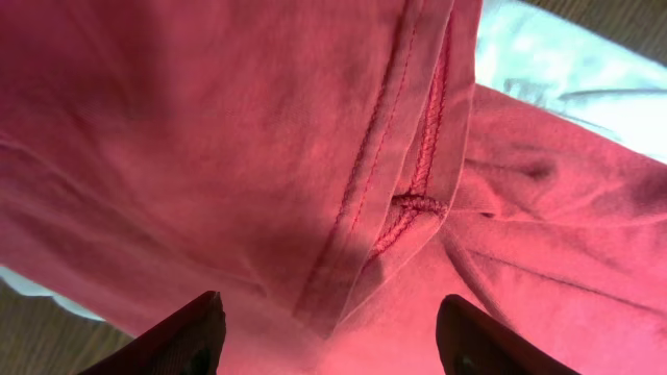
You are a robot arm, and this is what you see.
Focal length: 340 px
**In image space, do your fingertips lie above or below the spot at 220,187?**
below

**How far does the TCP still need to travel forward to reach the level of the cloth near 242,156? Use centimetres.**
about 4.5 centimetres

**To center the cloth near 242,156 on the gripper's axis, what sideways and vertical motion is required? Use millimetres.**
32 millimetres left and 30 millimetres up

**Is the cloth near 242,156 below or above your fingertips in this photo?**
above

